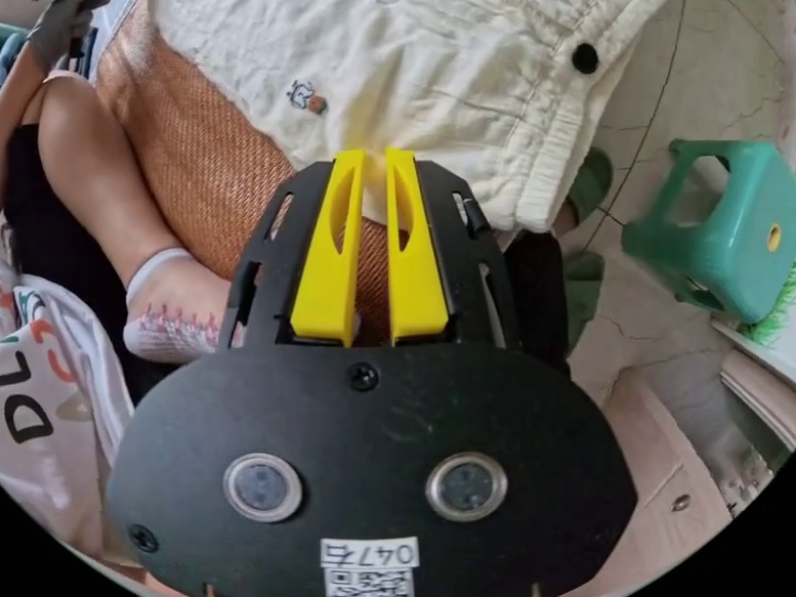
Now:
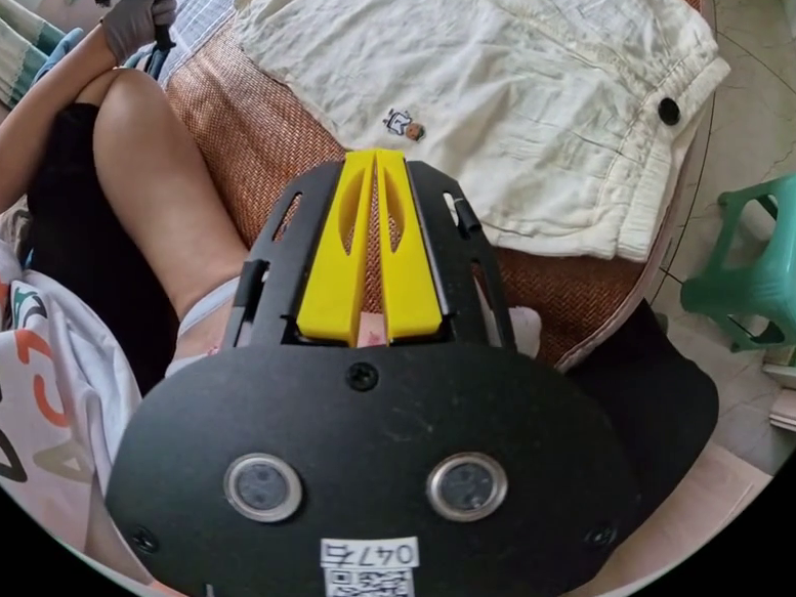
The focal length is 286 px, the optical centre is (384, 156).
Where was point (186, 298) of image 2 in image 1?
[129, 272]
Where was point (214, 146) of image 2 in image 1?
[136, 135]
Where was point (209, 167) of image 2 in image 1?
[136, 152]
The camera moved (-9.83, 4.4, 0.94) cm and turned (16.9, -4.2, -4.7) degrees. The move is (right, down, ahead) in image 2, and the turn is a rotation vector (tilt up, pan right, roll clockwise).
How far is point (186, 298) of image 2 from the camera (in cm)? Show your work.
Match in image 1: (129, 272)
Lens distortion: too large to triangulate
Depth ≈ 17.0 cm
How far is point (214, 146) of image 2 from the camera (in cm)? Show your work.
Match in image 1: (136, 135)
Lens distortion: too large to triangulate
Depth ≈ 29.8 cm
